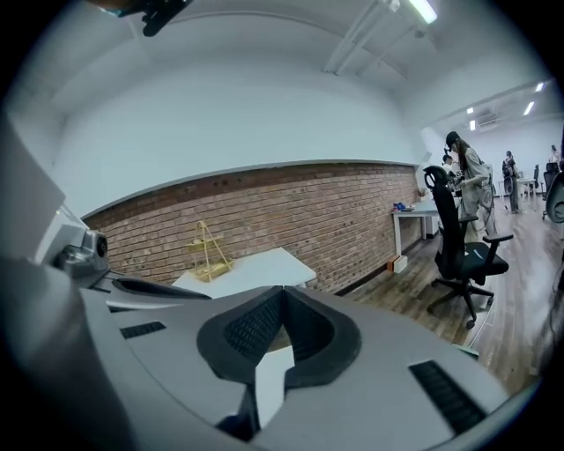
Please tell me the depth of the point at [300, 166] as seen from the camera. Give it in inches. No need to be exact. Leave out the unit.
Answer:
47
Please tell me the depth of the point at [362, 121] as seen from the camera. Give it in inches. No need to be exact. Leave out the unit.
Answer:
51
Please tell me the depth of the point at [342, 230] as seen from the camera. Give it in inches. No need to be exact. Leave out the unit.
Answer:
52
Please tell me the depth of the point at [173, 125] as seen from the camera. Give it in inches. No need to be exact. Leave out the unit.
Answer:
30
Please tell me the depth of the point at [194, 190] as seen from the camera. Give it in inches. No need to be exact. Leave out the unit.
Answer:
38
